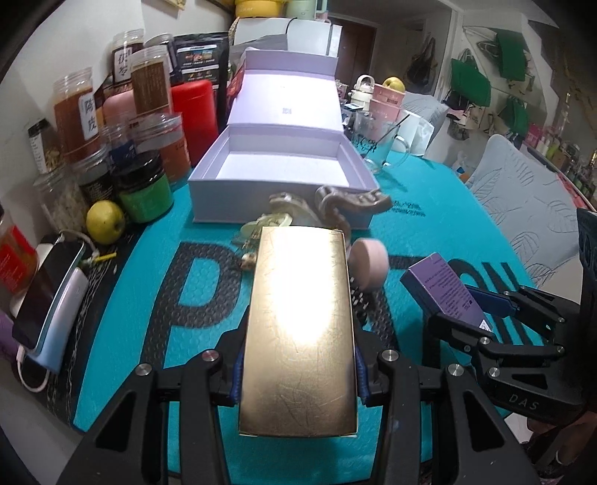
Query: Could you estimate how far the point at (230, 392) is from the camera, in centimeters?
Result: about 6.5 cm
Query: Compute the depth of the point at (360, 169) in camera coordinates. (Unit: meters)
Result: about 0.313 m
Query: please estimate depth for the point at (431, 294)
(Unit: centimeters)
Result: about 14.5 cm
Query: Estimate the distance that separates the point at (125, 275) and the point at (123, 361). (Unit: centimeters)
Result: about 9.8 cm
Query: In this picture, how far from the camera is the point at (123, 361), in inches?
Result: about 5.3 in
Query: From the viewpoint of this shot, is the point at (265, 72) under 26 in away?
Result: yes
